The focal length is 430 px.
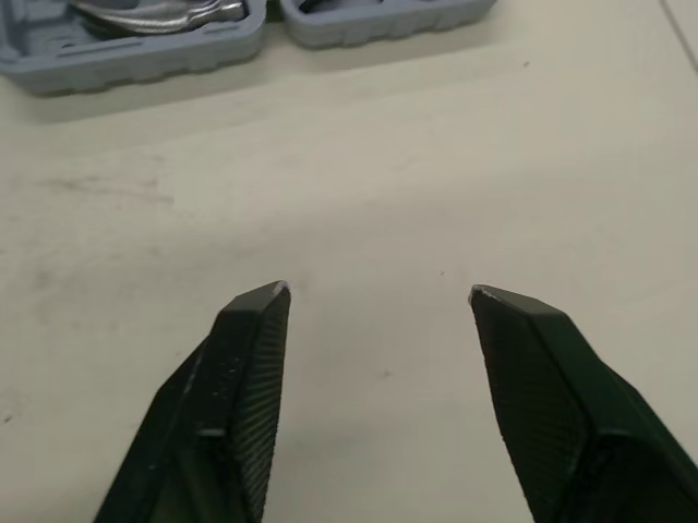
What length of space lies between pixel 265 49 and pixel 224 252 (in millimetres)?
99

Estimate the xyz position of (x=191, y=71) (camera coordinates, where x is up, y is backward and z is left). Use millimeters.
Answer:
(87, -192, 72)

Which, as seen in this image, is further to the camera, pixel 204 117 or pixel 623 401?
pixel 204 117

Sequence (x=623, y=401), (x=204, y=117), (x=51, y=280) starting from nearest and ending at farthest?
(x=623, y=401), (x=51, y=280), (x=204, y=117)

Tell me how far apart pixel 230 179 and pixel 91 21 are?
0.094 metres

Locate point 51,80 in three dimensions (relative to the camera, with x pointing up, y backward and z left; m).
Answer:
(0.077, -0.177, 0.125)

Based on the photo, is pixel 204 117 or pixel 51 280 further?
pixel 204 117

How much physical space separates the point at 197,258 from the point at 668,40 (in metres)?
0.282

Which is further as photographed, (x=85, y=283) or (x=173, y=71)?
(x=173, y=71)

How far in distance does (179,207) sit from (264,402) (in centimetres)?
13.1

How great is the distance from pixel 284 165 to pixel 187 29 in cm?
7.3

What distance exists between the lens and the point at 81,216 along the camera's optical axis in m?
0.174

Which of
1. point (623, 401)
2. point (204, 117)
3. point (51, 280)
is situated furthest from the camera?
point (204, 117)

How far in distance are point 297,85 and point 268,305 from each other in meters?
0.151

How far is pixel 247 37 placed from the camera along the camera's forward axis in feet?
0.606

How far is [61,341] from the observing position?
161 millimetres

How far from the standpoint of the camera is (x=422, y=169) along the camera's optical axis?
0.647 ft

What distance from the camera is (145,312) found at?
0.167 metres

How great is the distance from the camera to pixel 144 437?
0.061 m

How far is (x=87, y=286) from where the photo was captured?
16.7cm

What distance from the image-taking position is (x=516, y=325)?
77mm

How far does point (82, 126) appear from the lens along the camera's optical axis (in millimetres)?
182

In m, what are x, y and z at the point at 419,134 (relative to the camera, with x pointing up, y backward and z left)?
(0.061, -0.201, -0.032)
